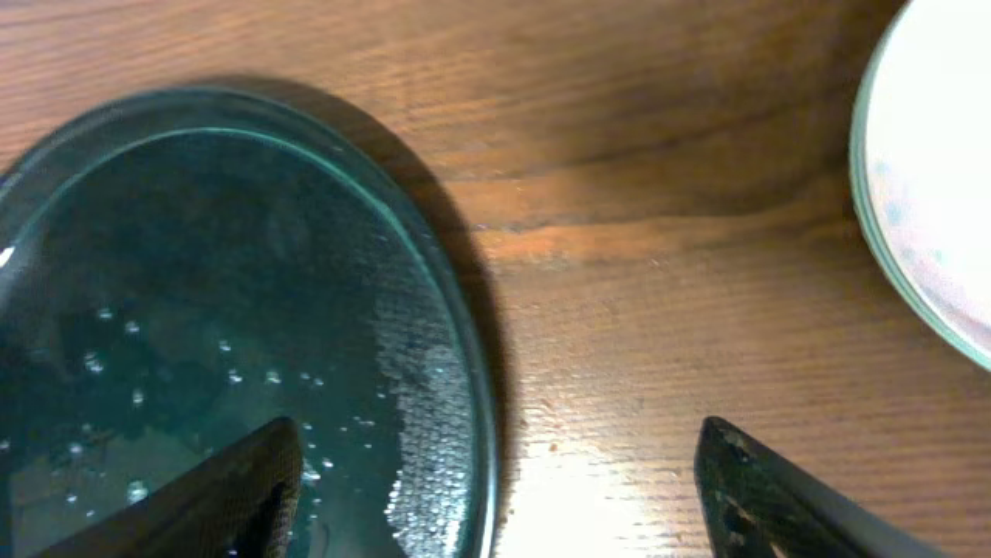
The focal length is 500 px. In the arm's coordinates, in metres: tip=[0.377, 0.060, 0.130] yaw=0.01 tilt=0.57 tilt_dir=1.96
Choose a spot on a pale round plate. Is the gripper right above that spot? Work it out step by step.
Pale round plate: pixel (929, 186)
Spot straight below the gripper: (561, 383)
Gap right in the picture ≈ 0.139 m
Gap up in the picture ≈ 0.078 m
Picture right, in the arm's axes = (cos(yaw), sin(yaw)) = (cos(0.01), sin(0.01)) = (1.000, 0.010)
Picture up, in the arm's axes = (-sin(yaw), cos(yaw)) = (-0.010, 1.000)
Move = gap right × picture right + gap up × picture up = 0.139 × (1.000, 0.010) + 0.078 × (-0.010, 1.000) = (0.138, 0.079) m
Goal = tip + move = (0.377, 0.060) + (0.138, 0.079) = (0.515, 0.139) m
Length of the move = √(0.138² + 0.079²) = 0.159 m
Lined up (within 0.02 m)? 0.159 ≥ 0.02, so no
